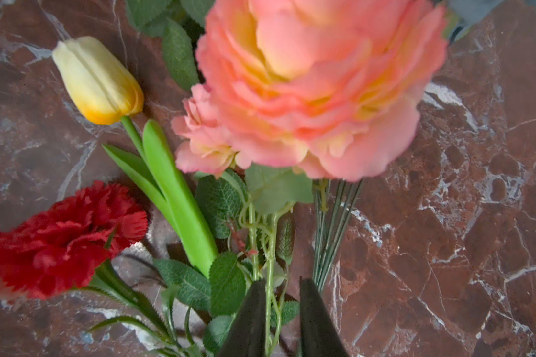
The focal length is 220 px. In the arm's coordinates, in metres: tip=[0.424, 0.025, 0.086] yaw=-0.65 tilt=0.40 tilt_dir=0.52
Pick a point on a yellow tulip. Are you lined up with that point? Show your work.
Yellow tulip: at (104, 89)
Where the gripper would land: (271, 245)
Offset right in the image ≈ -0.089 m
Offset up in the image ≈ 0.088 m
Image right, in the arm's axes = (cos(yaw), sin(yaw)) = (cos(-0.65), sin(-0.65)) = (0.796, -0.605)
Image up, in the arm's axes = (-sin(yaw), cos(yaw)) = (0.605, 0.796)
Move = offset right × image right + offset up × image up = -0.089 × (0.796, -0.605) + 0.088 × (0.605, 0.796) = (-0.018, 0.124) m
Target = tip + move = (0.424, 0.025) + (-0.018, 0.124) = (0.406, 0.149) m
Distance to move = √((-0.018)² + 0.124²) = 0.125 m
Lined up (within 0.02 m)? 0.125 ≥ 0.02, so no
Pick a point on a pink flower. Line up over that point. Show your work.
Pink flower: at (321, 52)
Where the gripper would land: (271, 245)
Offset right in the image ≈ 0.002 m
Offset up in the image ≈ 0.080 m
Image right, in the arm's axes = (cos(yaw), sin(yaw)) = (cos(-0.65), sin(-0.65)) = (0.796, -0.605)
Image up, in the arm's axes = (-sin(yaw), cos(yaw)) = (0.605, 0.796)
Move = offset right × image right + offset up × image up = 0.002 × (0.796, -0.605) + 0.080 × (0.605, 0.796) = (0.050, 0.062) m
Target = tip + move = (0.424, 0.025) + (0.050, 0.062) = (0.474, 0.087) m
Distance to move = √(0.050² + 0.062²) = 0.080 m
Already lined up (within 0.02 m)? 0.080 ≥ 0.02, so no
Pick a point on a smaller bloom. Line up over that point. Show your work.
Smaller bloom: at (205, 154)
Where the gripper would land: (271, 245)
Offset right in the image ≈ -0.034 m
Offset up in the image ≈ 0.056 m
Image right, in the arm's axes = (cos(yaw), sin(yaw)) = (cos(-0.65), sin(-0.65)) = (0.796, -0.605)
Image up, in the arm's axes = (-sin(yaw), cos(yaw)) = (0.605, 0.796)
Move = offset right × image right + offset up × image up = -0.034 × (0.796, -0.605) + 0.056 × (0.605, 0.796) = (0.007, 0.065) m
Target = tip + move = (0.424, 0.025) + (0.007, 0.065) = (0.431, 0.090) m
Distance to move = √(0.007² + 0.065²) = 0.065 m
Already lined up (within 0.02 m)? 0.065 ≥ 0.02, so no
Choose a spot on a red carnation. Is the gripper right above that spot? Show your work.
Red carnation: at (39, 260)
Where the gripper would land: (271, 245)
Offset right in the image ≈ -0.108 m
Offset up in the image ≈ 0.012 m, ignoring height (the point only appears below the landing spot because of the viewpoint)
Image right, in the arm's axes = (cos(yaw), sin(yaw)) = (cos(-0.65), sin(-0.65)) = (0.796, -0.605)
Image up, in the arm's axes = (-sin(yaw), cos(yaw)) = (0.605, 0.796)
Move = offset right × image right + offset up × image up = -0.108 × (0.796, -0.605) + 0.012 × (0.605, 0.796) = (-0.079, 0.075) m
Target = tip + move = (0.424, 0.025) + (-0.079, 0.075) = (0.345, 0.100) m
Distance to move = √((-0.079)² + 0.075²) = 0.109 m
Lined up (within 0.02 m)? 0.109 ≥ 0.02, so no
